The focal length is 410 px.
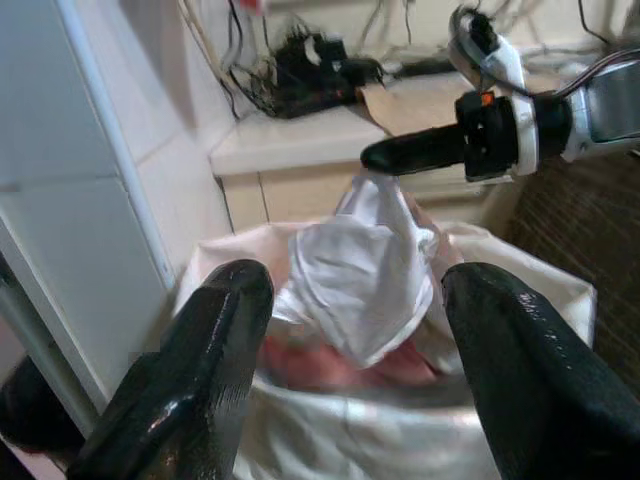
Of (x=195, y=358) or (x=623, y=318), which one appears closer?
(x=195, y=358)

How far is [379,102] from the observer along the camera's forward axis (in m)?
0.68

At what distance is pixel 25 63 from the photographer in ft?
1.06

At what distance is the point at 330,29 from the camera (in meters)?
1.02

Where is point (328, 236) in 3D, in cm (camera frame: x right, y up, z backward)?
(0.4, 0.3, -34.5)

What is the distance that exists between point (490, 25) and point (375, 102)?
0.44 metres

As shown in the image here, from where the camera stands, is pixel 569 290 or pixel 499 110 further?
pixel 569 290

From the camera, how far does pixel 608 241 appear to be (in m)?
0.46

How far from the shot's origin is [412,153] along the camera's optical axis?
29.5 cm

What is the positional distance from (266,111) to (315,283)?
0.52m

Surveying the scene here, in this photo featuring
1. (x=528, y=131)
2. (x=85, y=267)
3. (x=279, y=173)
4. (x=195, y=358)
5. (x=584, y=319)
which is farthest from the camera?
(x=279, y=173)

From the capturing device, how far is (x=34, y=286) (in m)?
0.43

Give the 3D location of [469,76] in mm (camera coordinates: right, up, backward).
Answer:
(101, 114, -281)

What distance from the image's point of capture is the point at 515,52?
265 mm

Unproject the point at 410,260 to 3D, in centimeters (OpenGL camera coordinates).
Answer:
(6.8, -1.6, -32.1)

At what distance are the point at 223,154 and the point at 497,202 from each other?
0.44m

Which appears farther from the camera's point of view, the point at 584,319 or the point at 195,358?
the point at 584,319

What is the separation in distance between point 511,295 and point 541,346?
1.3cm

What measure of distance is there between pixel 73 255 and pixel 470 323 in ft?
1.46

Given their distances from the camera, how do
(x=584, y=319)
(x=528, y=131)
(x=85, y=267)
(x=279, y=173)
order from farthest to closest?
1. (x=279, y=173)
2. (x=85, y=267)
3. (x=584, y=319)
4. (x=528, y=131)

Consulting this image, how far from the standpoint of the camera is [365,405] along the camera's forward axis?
0.958 ft

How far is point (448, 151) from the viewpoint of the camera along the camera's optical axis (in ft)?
0.94

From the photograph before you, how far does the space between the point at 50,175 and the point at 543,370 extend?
432mm
